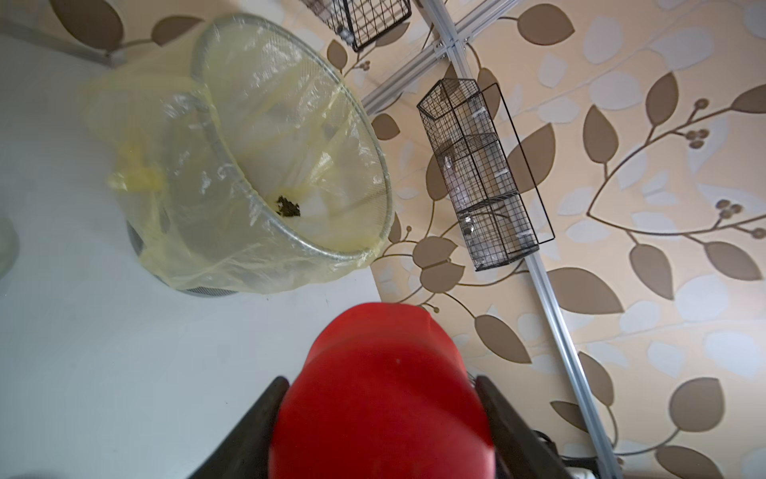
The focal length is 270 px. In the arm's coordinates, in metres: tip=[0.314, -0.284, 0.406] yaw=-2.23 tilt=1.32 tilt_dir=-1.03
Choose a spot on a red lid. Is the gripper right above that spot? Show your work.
Red lid: at (381, 394)
Where the gripper would land: (382, 390)
Error right in the image ≈ -0.021 m
Error up in the image ≈ -0.005 m
Image right, in the arm's axes = (cos(yaw), sin(yaw)) = (cos(-2.23), sin(-2.23)) = (-0.612, -0.790)
Image up, in the arm's axes = (-sin(yaw), cos(yaw)) = (0.790, -0.612)
Move = error right · image right + error up · image up = -0.021 · (-0.612, -0.790) + (-0.005) · (0.790, -0.612) = (0.009, 0.020) m
Target = tip + move = (0.314, -0.284) + (0.009, 0.020) = (0.323, -0.264) m
Length of the move = √(0.009² + 0.020²) = 0.022 m
Lined up (within 0.02 m)? 0.022 ≥ 0.02, so no
